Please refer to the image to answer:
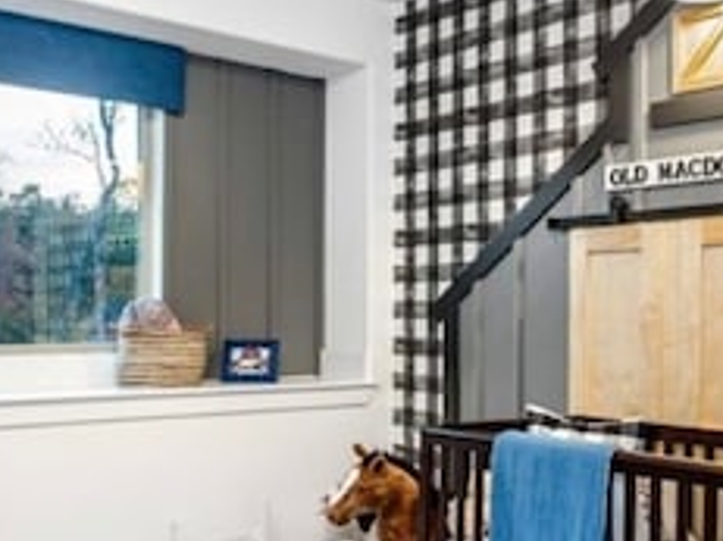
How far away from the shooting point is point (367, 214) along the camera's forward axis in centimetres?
456

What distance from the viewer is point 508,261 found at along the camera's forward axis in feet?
12.7

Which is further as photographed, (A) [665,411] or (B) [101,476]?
(B) [101,476]

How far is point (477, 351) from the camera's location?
4.04 metres

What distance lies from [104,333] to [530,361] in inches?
70.8

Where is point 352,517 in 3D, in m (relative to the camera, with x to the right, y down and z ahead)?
(-0.02, 0.85, 3.44)

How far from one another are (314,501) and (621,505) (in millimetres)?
2139

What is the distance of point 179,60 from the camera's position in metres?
4.43

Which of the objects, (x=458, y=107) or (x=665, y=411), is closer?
(x=665, y=411)

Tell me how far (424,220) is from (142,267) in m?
1.20

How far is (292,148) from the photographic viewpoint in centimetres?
477

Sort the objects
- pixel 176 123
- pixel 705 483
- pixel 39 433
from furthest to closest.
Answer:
pixel 176 123 > pixel 39 433 > pixel 705 483

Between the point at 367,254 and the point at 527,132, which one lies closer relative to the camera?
the point at 527,132

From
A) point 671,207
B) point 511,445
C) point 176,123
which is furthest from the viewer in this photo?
point 176,123

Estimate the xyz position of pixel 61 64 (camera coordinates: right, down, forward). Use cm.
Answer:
(-110, -77, 415)

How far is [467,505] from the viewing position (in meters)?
3.00

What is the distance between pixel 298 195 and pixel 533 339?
1507 mm

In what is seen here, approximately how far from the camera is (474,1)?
4.21 metres

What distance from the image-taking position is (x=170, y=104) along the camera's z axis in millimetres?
4408

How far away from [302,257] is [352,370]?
1.89 feet

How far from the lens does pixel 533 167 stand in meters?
3.82

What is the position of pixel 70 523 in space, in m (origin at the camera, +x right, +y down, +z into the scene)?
(-1.02, 0.92, 3.80)

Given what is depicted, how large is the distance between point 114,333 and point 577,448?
2475mm
